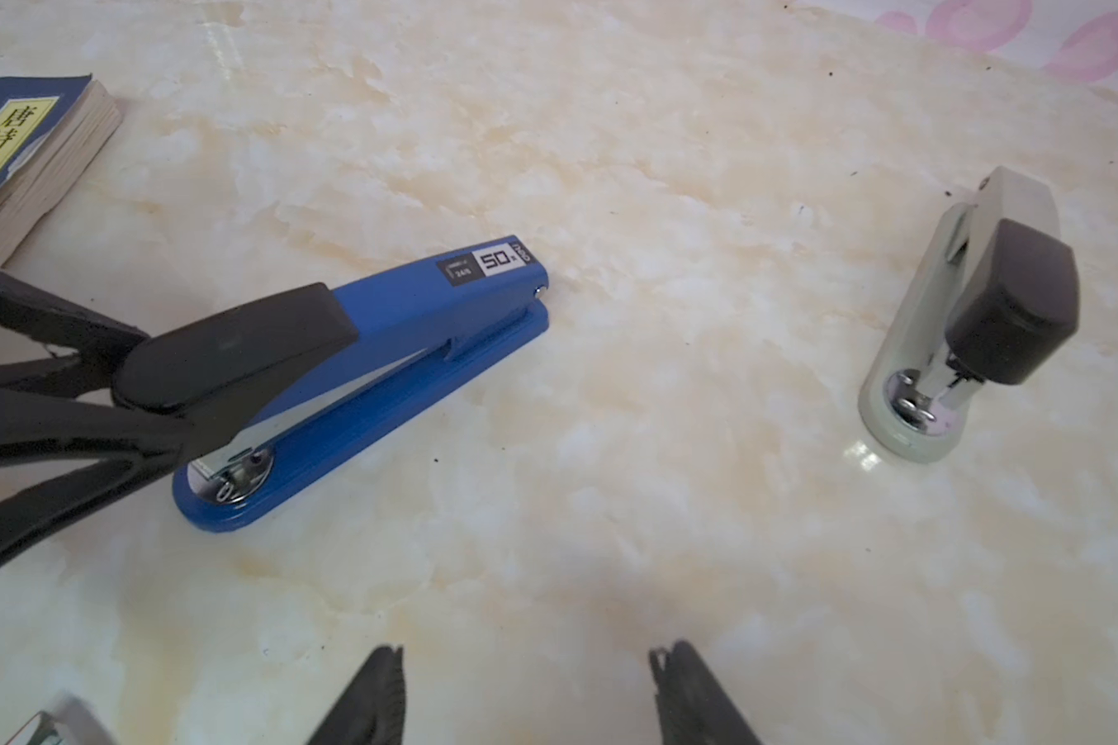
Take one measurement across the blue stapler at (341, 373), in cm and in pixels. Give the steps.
Real span ≈ 14.7 cm
Edges: (173, 484), (529, 251)
Span in the image = √((529 − 173)² + (484 − 251)²) = 425 px
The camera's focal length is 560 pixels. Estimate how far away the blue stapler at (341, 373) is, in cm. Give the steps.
Depth = focal length × real span ÷ span in the image = 560 × 14.7 ÷ 425 = 19.4 cm
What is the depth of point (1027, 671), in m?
0.182
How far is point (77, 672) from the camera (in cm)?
16.8
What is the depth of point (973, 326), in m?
0.185
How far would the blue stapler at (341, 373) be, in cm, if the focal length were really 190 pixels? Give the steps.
Depth = focal length × real span ÷ span in the image = 190 × 14.7 ÷ 425 = 6.6 cm
